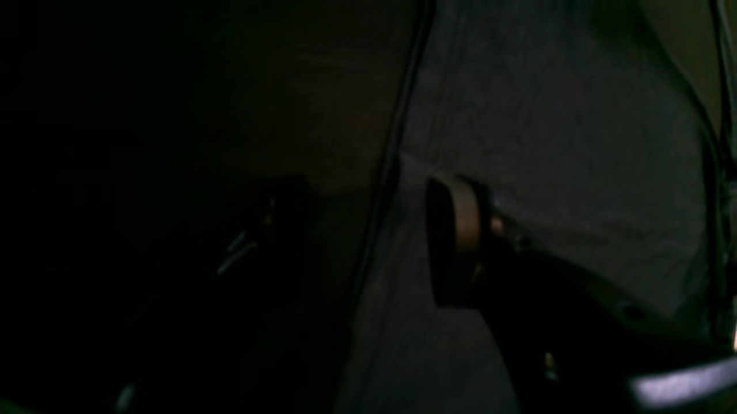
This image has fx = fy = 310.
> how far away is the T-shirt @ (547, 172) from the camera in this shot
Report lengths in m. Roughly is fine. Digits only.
0.16
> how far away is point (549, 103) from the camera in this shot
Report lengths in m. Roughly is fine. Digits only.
0.16
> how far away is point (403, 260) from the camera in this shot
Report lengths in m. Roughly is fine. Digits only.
0.14
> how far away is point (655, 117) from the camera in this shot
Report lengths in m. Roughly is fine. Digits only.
0.21
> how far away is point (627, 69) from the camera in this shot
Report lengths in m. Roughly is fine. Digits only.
0.19
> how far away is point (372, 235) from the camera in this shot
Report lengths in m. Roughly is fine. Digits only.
0.13
